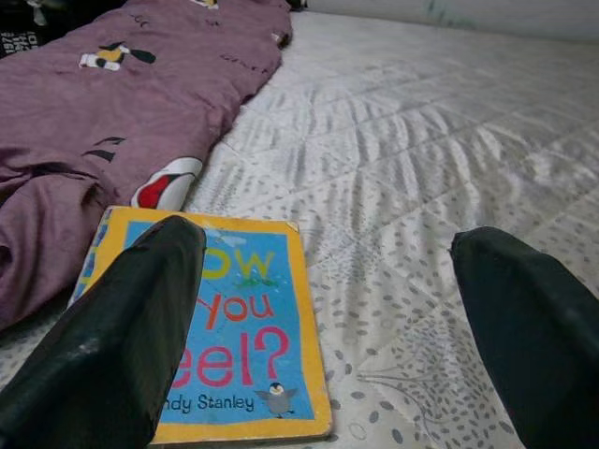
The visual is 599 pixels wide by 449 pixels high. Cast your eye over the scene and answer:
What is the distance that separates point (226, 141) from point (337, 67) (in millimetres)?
403

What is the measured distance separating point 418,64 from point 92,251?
801 mm

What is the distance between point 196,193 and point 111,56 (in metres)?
0.42

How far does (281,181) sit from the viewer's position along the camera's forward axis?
1.403 ft

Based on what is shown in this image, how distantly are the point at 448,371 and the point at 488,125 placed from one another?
0.47 m

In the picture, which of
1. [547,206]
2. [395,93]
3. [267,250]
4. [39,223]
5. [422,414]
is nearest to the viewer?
[422,414]

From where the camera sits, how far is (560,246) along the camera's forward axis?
0.38 metres

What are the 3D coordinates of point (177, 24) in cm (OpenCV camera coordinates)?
(-27.0, -42.8, 82.8)

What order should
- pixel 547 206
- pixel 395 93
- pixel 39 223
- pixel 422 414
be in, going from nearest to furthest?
pixel 422 414
pixel 39 223
pixel 547 206
pixel 395 93

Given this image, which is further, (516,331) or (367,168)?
(367,168)

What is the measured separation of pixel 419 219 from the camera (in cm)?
39.2

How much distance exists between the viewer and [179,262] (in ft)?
0.26

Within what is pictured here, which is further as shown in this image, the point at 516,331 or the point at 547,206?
the point at 547,206

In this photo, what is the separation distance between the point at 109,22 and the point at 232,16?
0.28 meters

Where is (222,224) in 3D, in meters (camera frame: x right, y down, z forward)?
(-0.069, 0.004, 0.332)

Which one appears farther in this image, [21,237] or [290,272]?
[290,272]

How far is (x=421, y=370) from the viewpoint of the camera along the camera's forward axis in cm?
25.6

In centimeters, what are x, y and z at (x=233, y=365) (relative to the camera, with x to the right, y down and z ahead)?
(-4.2, 9.2, 23.9)

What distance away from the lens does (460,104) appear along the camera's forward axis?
0.67 metres

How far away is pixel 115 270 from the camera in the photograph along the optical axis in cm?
6.7

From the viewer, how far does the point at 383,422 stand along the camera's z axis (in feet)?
0.75

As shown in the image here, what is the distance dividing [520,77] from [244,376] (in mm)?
907

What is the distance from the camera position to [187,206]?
1.240 feet
